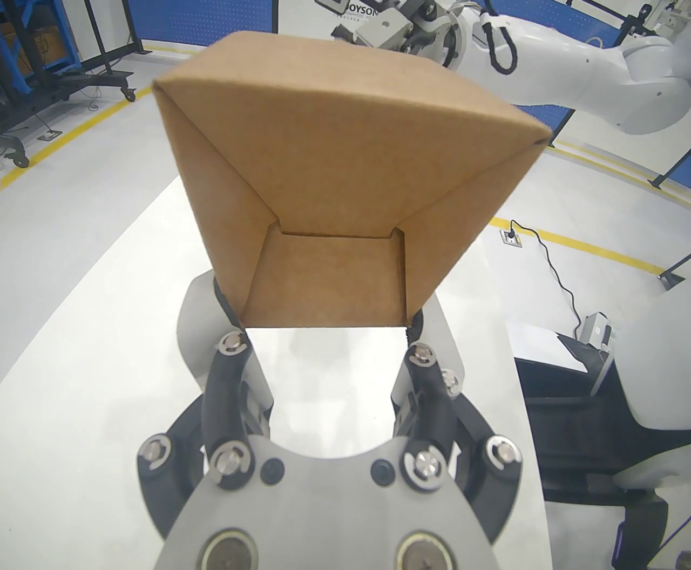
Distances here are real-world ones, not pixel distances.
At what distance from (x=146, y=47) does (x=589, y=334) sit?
4393mm

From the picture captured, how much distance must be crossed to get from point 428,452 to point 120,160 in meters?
1.989

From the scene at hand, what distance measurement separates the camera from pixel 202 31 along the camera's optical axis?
2.310 m

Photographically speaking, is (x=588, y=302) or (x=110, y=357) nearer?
(x=110, y=357)

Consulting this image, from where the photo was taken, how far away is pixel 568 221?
1.734m

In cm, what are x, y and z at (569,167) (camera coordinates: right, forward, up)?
(223.5, 226.2, 114.5)

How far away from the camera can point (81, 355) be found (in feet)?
0.854

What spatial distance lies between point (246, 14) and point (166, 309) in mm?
3179

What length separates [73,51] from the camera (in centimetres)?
182.1

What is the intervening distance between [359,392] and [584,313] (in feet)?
5.272

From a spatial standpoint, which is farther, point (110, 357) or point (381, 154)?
point (110, 357)

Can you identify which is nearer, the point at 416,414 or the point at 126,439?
the point at 416,414

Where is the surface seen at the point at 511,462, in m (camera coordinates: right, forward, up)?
(0.050, 0.068, -0.048)

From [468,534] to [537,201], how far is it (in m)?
2.423

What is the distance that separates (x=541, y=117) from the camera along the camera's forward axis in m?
2.346

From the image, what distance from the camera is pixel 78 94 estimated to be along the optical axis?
1813 millimetres

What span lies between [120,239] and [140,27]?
3637 mm

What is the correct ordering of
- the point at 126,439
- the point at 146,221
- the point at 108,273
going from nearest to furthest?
the point at 126,439, the point at 108,273, the point at 146,221

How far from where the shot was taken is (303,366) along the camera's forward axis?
0.303 metres

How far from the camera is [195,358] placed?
8.4 centimetres

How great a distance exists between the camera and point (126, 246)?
35.3 cm

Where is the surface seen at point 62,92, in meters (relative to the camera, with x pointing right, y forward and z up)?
(-1.814, 1.532, 1.334)

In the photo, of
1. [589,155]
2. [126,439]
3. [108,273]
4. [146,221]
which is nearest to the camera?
[126,439]
